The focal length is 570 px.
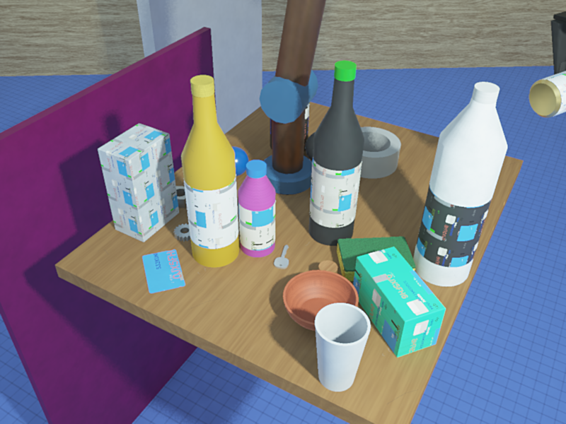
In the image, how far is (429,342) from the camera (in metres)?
0.772

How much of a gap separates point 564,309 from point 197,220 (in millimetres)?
1702

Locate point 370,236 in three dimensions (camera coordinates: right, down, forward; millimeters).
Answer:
(148, 41, 959)

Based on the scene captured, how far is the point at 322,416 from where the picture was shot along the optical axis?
169.7 cm

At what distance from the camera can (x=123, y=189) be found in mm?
885

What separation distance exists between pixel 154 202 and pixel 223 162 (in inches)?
7.82

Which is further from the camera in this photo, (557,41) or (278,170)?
(278,170)

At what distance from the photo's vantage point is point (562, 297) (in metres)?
2.093

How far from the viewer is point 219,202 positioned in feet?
2.683

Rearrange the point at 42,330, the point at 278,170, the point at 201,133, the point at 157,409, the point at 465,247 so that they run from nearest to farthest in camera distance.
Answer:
the point at 201,133
the point at 465,247
the point at 278,170
the point at 42,330
the point at 157,409

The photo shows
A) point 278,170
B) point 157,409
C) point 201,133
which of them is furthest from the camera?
point 157,409

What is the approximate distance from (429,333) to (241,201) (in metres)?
0.330

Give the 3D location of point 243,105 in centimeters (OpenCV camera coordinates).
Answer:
(-20.2, -53.9, 286.5)

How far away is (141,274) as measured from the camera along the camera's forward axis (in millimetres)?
879

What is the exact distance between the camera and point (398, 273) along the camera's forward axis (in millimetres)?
785

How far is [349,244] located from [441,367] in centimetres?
112.3

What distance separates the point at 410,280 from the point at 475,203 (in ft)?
0.450

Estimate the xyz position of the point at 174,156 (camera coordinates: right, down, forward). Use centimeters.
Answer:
(-27.3, -14.0, 142.2)

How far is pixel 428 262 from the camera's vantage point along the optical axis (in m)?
0.857

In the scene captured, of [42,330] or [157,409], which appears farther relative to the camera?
[157,409]

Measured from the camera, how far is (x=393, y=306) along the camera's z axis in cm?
73.7

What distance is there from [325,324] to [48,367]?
82.5cm
